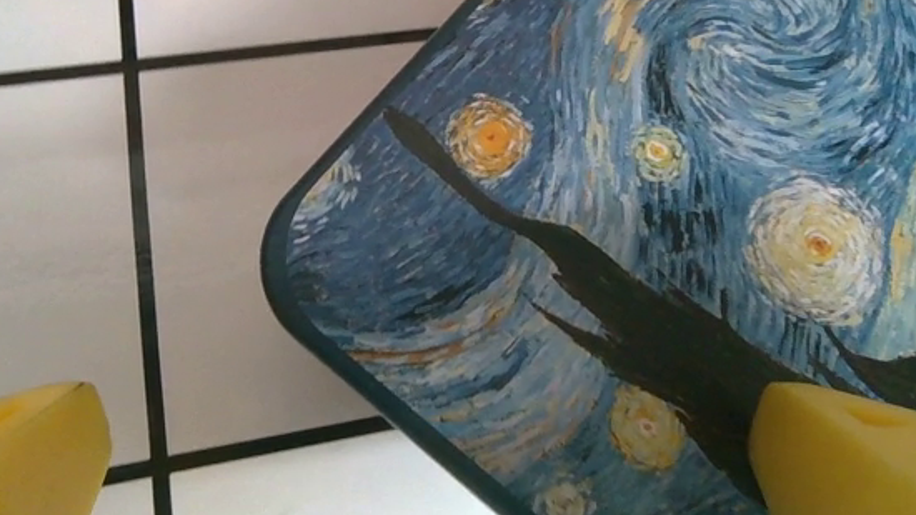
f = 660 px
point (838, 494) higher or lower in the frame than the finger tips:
lower
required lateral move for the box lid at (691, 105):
right
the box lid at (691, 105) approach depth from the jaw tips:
0.04 metres
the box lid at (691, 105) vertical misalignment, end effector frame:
up: 0.03 metres
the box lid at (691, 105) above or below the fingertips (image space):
above
